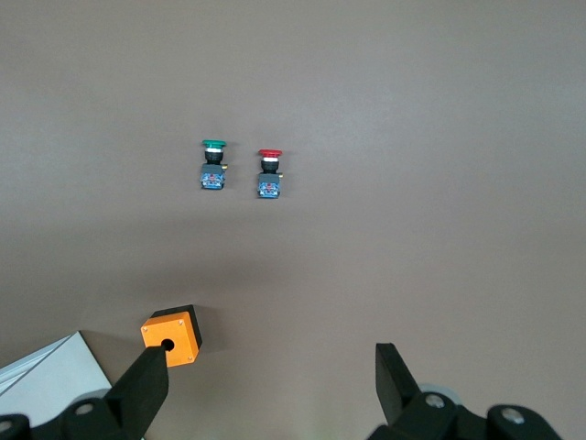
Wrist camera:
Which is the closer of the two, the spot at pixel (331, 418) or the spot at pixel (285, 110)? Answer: the spot at pixel (285, 110)
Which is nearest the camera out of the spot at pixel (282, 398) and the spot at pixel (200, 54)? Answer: the spot at pixel (200, 54)
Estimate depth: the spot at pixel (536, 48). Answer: 0.580 m
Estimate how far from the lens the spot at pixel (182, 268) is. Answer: 0.622 m
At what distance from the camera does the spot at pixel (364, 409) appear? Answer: 0.683 m
